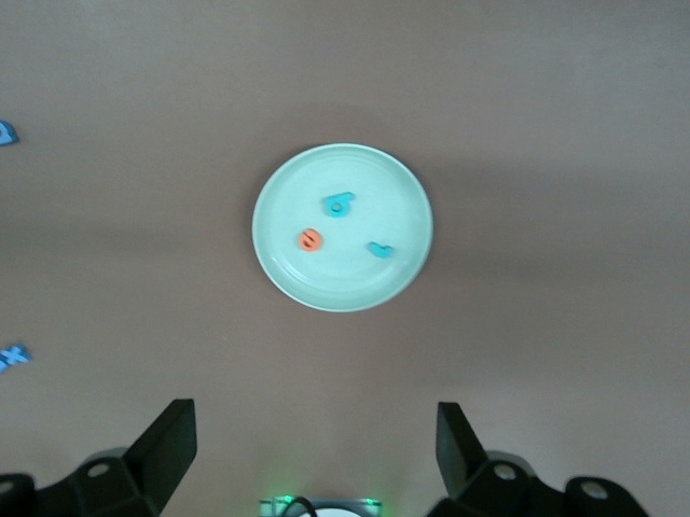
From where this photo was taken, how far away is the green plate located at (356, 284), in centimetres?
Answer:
Its depth is about 51.3 cm.
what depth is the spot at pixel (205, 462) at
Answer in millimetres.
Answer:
About 628 mm.
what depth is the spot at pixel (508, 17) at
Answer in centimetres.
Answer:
Approximately 41.1 cm.
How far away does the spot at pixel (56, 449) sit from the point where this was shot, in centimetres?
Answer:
Maybe 60.4 cm.
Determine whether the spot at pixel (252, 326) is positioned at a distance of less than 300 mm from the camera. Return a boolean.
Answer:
False
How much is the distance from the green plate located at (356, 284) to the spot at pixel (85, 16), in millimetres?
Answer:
387 mm or so.
